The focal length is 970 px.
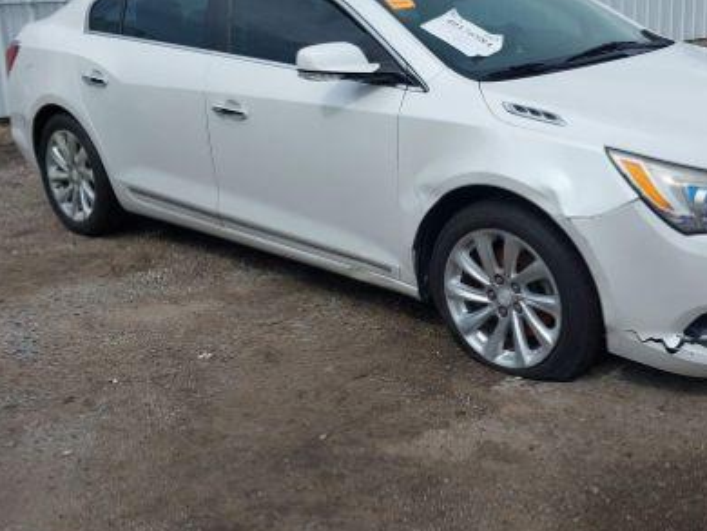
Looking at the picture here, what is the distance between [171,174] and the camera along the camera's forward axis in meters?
4.92

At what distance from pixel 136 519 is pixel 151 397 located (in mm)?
818

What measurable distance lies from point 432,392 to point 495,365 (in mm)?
273

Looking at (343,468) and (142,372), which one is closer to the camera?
(343,468)

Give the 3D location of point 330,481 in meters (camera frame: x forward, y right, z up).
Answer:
(3.15, -0.07, -0.68)

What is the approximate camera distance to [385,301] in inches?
180

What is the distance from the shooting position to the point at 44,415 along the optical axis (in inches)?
146

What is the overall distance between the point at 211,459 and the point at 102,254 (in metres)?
2.45

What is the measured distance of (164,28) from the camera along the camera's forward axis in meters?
4.93

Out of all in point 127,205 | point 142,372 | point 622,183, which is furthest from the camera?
point 127,205

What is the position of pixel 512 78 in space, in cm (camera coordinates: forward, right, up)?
(374, 62, 73)

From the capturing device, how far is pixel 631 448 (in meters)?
3.19

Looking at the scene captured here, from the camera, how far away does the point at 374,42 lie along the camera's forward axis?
3.94 m

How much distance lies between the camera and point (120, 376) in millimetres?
3986

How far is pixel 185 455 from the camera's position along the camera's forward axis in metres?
3.36

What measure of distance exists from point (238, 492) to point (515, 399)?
1.05m

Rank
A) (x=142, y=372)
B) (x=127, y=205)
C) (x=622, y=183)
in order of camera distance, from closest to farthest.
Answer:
1. (x=622, y=183)
2. (x=142, y=372)
3. (x=127, y=205)

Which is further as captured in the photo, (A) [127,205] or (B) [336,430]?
(A) [127,205]

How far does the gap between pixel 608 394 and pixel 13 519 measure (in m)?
2.02

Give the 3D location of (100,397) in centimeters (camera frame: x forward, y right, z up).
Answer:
(381, -95, -50)

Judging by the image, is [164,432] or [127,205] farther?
[127,205]

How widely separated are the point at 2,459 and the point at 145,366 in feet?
2.50

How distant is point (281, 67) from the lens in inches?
168
